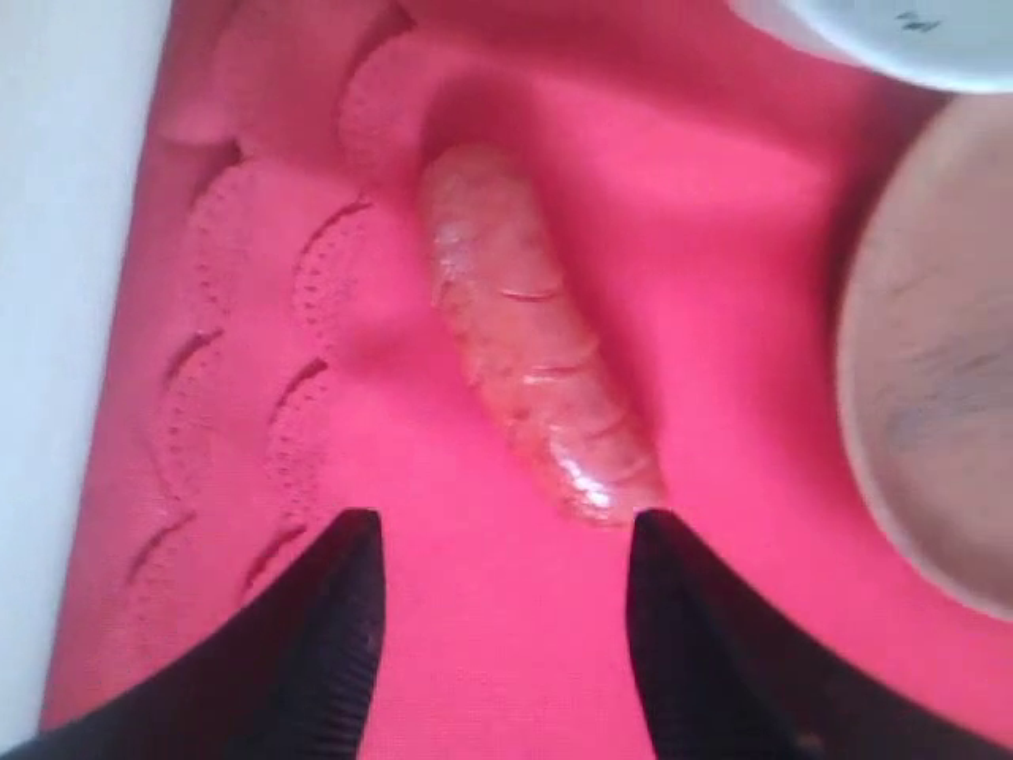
Along the camera's viewing axis, the reddish sausage is 161 mm out.
The real-world width of the reddish sausage is close to 28 mm.
The actual length of the reddish sausage is close to 87 mm.
